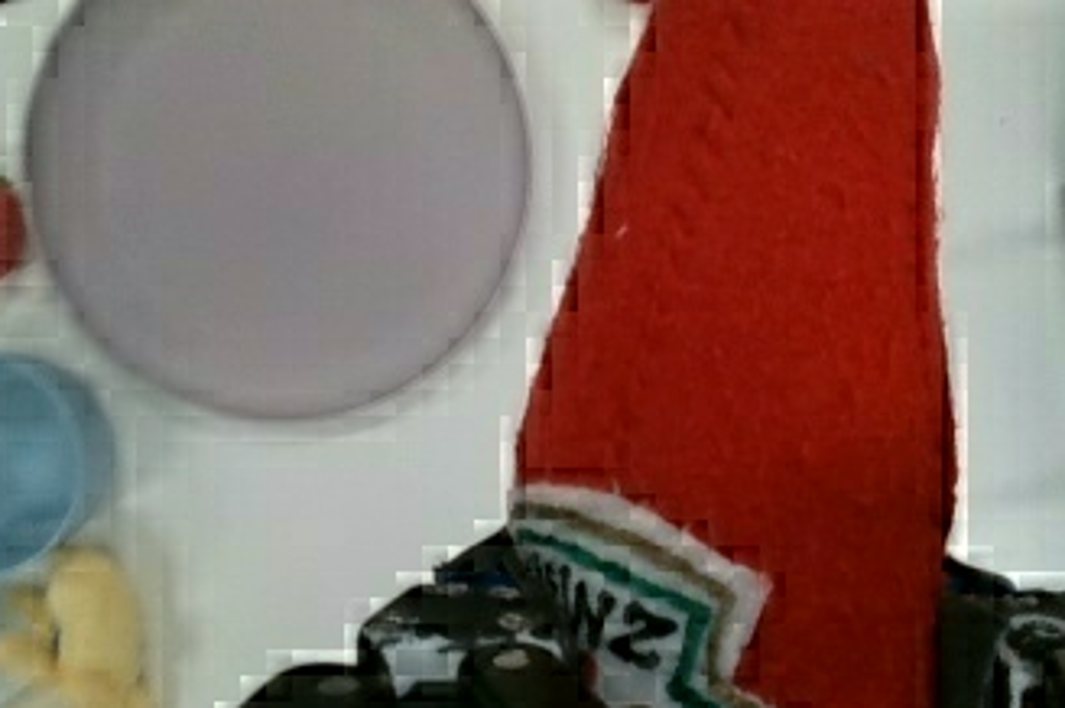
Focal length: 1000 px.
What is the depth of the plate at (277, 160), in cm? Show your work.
Physical span: about 23.5 cm
Opposite edges: (34, 209), (524, 209)
Span in the image = 524 - 34 = 490 px
Depth = focal length * physical span / span in the image = 1000 * 23.5 / 490 = 48.0 cm
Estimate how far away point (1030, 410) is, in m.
0.501
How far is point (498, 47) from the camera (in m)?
0.493
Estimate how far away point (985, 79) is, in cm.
50.0
